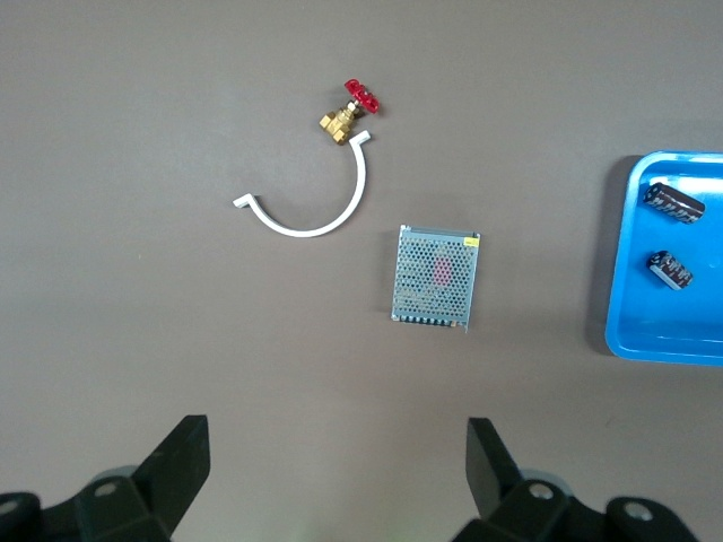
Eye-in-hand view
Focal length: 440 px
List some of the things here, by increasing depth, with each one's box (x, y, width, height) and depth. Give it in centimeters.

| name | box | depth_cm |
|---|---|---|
| black cylindrical capacitor | [644, 183, 61, 41] | 52.1 |
| black cylindrical capacitor | [647, 251, 45, 39] | 54.9 |
| brass valve | [320, 79, 58, 66] | 54.9 |
| white curved handle | [233, 131, 138, 107] | 57.2 |
| blue plastic tray | [606, 151, 117, 215] | 58.4 |

